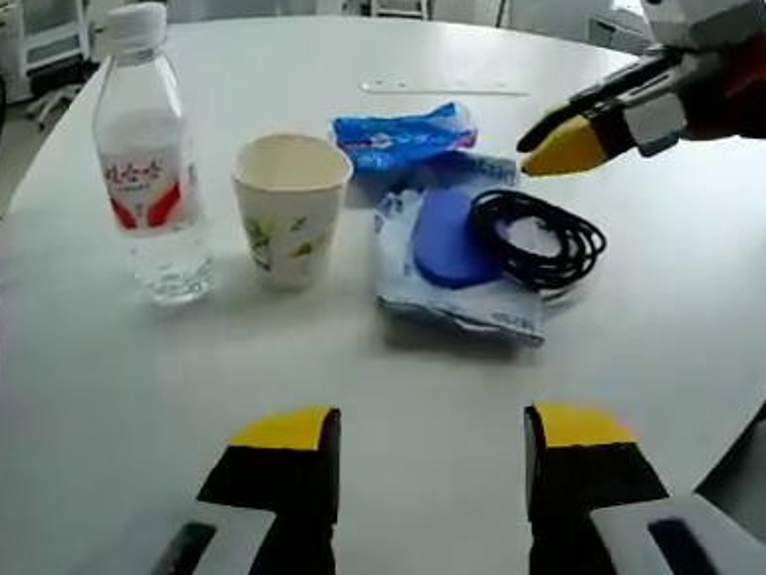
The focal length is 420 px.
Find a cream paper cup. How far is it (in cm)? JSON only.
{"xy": [288, 207], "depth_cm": 21.6}
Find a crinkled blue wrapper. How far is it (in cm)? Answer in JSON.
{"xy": [405, 133], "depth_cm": 39.0}
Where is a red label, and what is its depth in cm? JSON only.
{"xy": [147, 161], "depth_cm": 16.6}
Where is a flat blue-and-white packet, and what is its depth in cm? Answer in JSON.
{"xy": [463, 314], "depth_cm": 24.2}
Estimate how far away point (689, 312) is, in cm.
30.8
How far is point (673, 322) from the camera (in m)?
0.296
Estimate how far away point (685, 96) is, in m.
0.189
